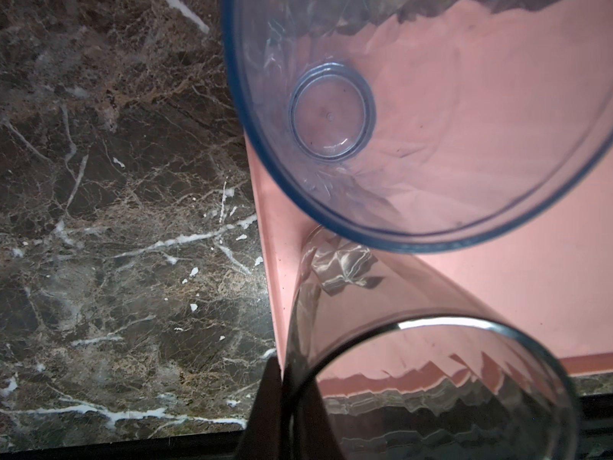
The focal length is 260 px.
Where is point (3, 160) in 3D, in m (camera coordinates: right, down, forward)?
(-0.228, -0.048, 0.174)

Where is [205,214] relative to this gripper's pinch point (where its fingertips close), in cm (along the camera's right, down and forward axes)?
(-7.1, -6.0, 10.2)

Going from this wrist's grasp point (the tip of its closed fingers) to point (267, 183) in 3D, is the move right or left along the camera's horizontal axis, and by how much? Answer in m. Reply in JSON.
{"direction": "left", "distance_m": 0.020}

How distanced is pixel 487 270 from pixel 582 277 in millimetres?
79

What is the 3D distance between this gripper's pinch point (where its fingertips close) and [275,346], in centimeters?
14.9

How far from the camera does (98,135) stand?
17.5cm

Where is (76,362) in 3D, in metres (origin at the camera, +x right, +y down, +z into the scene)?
(-0.212, 0.113, 0.223)

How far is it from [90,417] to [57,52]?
29.9cm

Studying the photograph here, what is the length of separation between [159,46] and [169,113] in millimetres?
40

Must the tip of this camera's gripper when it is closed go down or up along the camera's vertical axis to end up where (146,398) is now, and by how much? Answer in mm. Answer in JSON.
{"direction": "down", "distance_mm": 101}

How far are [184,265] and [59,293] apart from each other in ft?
0.366

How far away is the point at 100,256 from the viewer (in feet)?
0.653

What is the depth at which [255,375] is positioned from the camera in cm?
24.1

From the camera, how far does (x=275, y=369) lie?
85 millimetres

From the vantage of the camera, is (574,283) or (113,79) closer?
(113,79)

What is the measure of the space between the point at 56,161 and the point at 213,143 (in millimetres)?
120

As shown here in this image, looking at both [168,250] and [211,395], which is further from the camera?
[211,395]

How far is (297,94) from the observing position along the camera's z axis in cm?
17.5

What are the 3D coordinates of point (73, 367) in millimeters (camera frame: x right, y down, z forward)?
(-215, 119, 224)

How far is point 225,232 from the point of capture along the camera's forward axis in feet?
0.664

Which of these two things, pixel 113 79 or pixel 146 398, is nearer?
pixel 113 79

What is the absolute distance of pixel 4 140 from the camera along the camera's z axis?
0.559 feet

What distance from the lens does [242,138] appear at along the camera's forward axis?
0.185m

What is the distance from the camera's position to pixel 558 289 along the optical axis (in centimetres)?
23.5

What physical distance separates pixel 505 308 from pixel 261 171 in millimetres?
231
